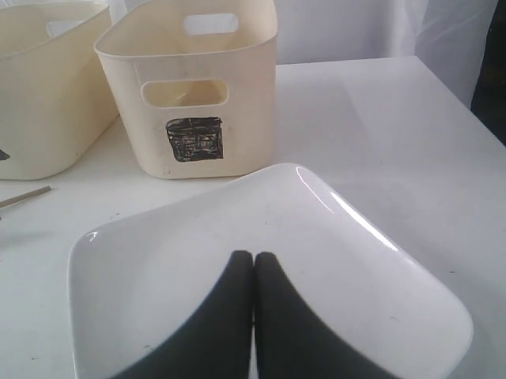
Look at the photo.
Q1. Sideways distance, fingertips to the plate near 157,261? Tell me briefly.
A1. 3.0 inches to the left, more or less.

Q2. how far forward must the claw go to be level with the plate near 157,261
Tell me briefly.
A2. 7.2 inches ahead.

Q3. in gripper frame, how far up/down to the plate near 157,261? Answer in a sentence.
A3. Shift 4.5 inches down.

